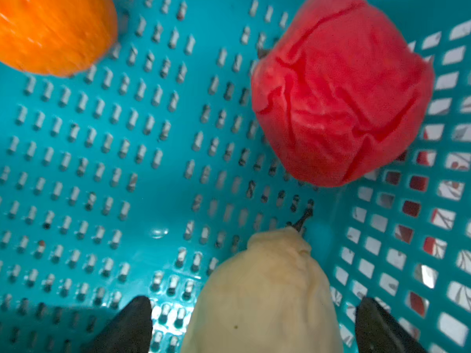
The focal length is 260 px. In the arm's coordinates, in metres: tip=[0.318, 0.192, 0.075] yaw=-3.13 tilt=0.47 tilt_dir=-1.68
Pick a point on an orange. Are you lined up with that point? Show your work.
Orange: pixel (43, 22)
Going straight down, the gripper lands at: (250, 306)
Error right in the picture ~ -0.079 m
Error up in the picture ~ 0.101 m
Picture right, in the arm's axes = (cos(yaw), sin(yaw)) = (cos(-3.13), sin(-3.13)) = (-1.000, -0.012)
Picture up, in the arm's axes = (-sin(yaw), cos(yaw)) = (0.012, -1.000)
Move = error right * picture right + error up * picture up = -0.079 * (-1.000, -0.012) + 0.101 * (0.012, -1.000) = (0.080, -0.100) m
Goal = tip + move = (0.318, 0.192) + (0.080, -0.100) = (0.398, 0.092) m
Length of the move = sqrt(0.080**2 + (-0.100)**2) = 0.128 m
Lined up (within 0.02 m)? 0.128 >= 0.02, so no
